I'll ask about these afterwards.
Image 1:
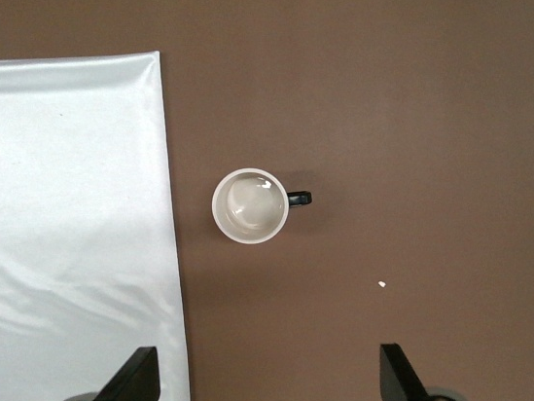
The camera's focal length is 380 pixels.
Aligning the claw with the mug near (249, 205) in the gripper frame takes 2.0 in to the left and 1.0 in up.
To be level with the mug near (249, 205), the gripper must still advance 15.2 in.
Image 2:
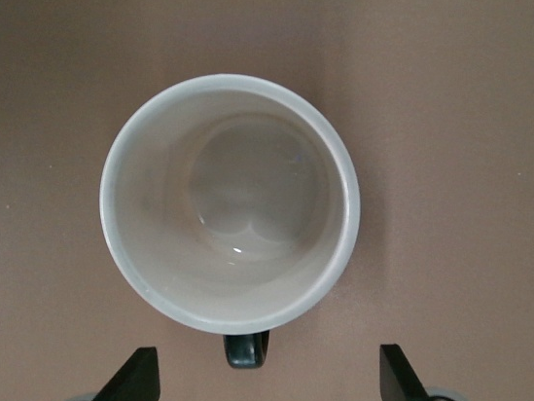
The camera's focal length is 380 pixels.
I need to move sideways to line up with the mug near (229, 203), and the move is 1.0 in to the left.
